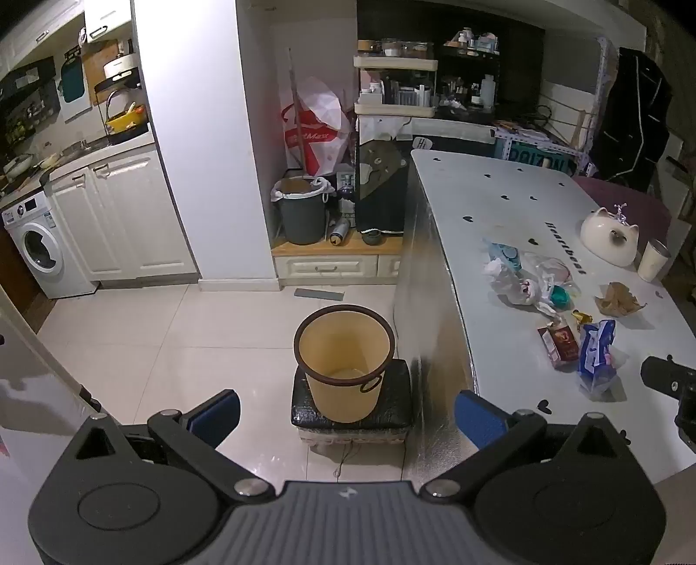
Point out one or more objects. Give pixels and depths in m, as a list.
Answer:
- low black padded stool (396, 403): 0.960 m
- tan wastebasket (344, 363): 1.004 m

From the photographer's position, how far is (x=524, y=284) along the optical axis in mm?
514

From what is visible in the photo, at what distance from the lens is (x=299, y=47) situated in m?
1.145

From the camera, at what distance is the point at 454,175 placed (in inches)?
36.11

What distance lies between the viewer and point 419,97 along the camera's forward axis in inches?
41.40

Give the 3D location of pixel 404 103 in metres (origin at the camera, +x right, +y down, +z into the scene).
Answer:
(0.227, -0.853, 1.072)

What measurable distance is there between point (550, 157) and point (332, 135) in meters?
0.972

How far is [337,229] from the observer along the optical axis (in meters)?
1.488

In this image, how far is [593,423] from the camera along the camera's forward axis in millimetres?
71

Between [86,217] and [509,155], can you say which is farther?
[86,217]

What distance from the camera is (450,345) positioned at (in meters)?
0.570

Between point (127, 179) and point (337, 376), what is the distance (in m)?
1.323

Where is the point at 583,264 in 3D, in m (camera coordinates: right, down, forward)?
(0.571, -0.129, 0.625)

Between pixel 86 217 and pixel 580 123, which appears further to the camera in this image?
pixel 86 217

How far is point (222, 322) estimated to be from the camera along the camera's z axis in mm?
1518

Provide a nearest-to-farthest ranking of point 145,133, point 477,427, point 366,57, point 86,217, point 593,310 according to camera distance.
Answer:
1. point 477,427
2. point 593,310
3. point 366,57
4. point 145,133
5. point 86,217

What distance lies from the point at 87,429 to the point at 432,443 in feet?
2.261

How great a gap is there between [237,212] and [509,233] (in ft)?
3.652
